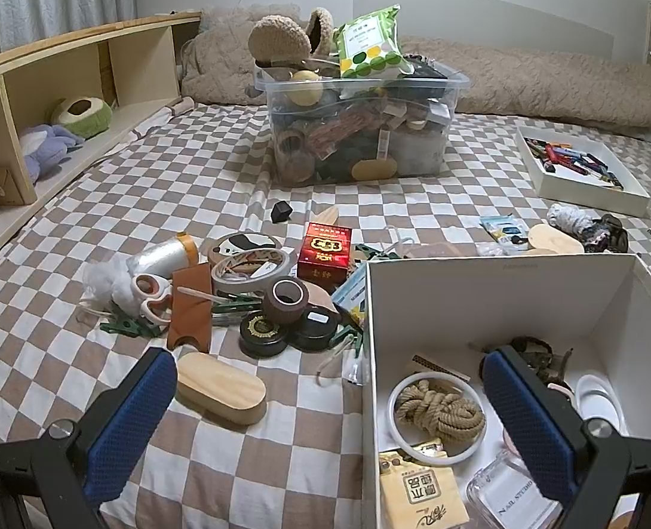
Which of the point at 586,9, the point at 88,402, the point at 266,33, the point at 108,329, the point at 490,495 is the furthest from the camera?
the point at 586,9

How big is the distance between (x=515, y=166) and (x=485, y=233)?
1.058 ft

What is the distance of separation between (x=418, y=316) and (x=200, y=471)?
0.707ft

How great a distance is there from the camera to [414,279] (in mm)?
269

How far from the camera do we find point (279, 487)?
23.6 cm

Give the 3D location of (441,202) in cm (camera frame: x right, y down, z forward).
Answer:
(19.5, -10.2, 58.8)

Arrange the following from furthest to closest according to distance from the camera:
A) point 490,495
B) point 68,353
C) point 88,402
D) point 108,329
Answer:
point 108,329, point 68,353, point 88,402, point 490,495

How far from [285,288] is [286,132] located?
0.35m

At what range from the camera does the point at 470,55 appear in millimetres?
1003

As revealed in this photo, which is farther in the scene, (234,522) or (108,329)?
(108,329)

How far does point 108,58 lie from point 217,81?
42.3cm

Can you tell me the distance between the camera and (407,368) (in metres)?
0.31

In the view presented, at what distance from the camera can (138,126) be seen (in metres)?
0.81

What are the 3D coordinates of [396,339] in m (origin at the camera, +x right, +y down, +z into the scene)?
(0.061, 0.066, 0.312)

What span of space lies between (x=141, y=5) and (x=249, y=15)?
1.810ft

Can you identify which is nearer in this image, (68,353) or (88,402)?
(88,402)

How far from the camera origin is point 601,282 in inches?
10.62

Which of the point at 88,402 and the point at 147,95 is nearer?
the point at 88,402

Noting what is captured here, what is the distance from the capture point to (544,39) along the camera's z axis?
42.33 inches

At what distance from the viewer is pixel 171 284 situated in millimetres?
395

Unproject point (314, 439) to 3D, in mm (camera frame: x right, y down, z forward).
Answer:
(-9, 141, 272)

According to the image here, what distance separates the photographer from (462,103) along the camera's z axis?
985 millimetres

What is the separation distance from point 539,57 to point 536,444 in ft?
4.42
